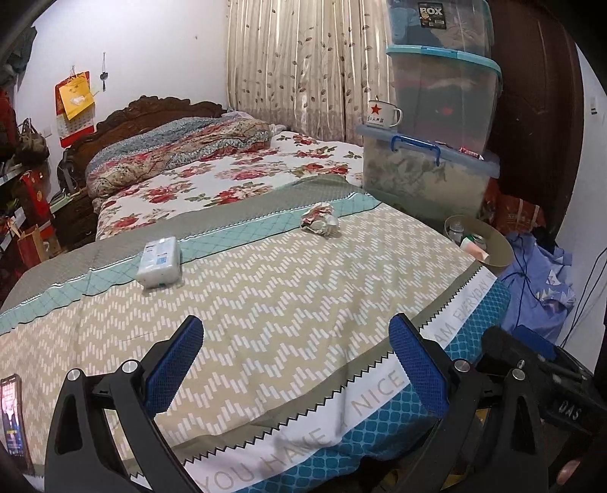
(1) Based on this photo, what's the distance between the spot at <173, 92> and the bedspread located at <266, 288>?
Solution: 243.0 centimeters
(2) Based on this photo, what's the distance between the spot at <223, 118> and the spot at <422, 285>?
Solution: 232.5 centimeters
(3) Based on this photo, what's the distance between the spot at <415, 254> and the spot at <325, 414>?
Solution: 32.1 centimeters
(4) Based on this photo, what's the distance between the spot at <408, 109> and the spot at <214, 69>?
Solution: 230.0 centimeters
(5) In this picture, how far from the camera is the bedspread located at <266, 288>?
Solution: 31.6 centimeters
